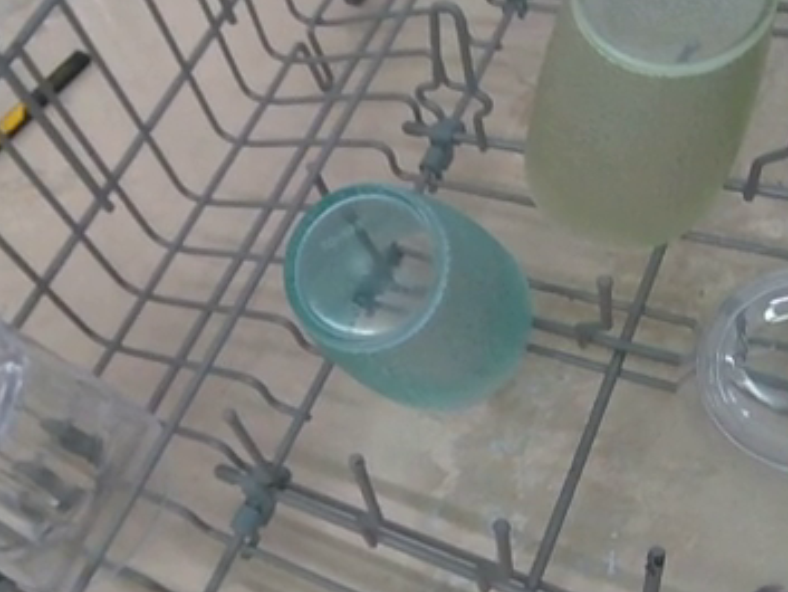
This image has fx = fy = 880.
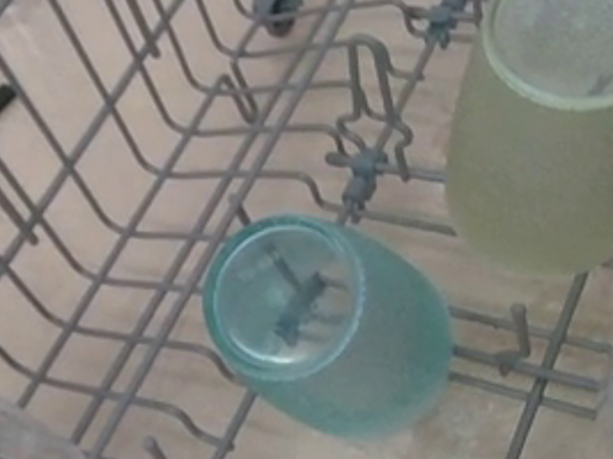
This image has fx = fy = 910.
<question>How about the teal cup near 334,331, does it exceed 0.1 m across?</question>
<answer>no</answer>
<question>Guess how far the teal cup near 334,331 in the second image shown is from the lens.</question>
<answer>0.279 m</answer>
